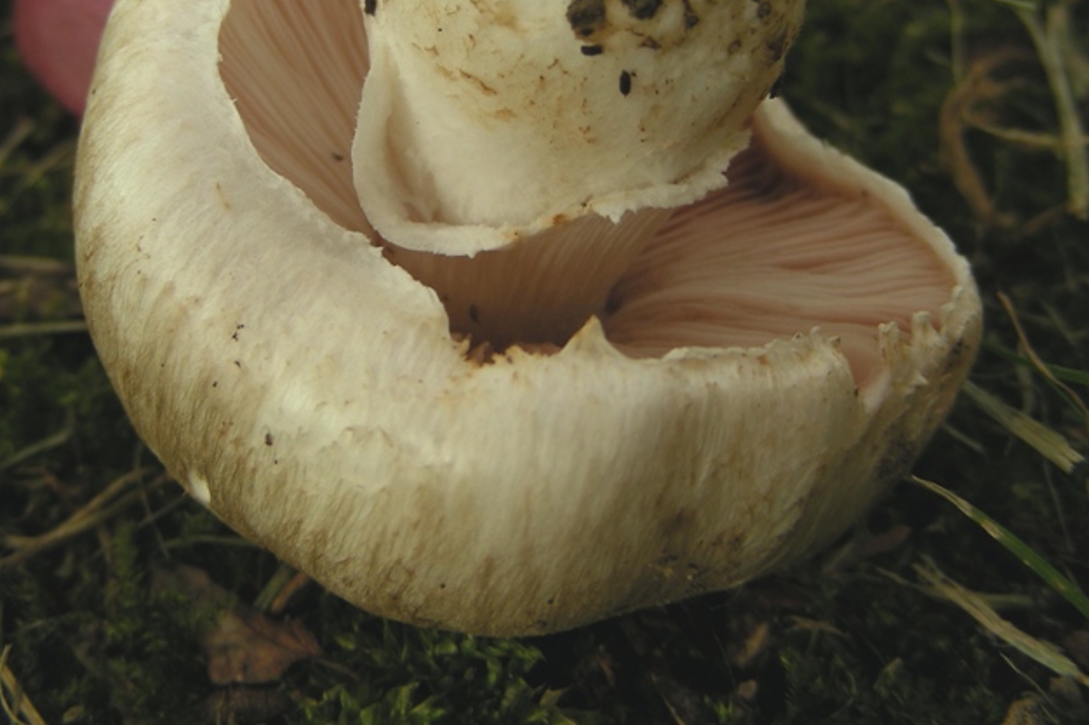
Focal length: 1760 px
Do you think the dried leaf at (239, 633) or the mushroom stem is closer to the camera? Return JSON.
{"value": "mushroom stem"}
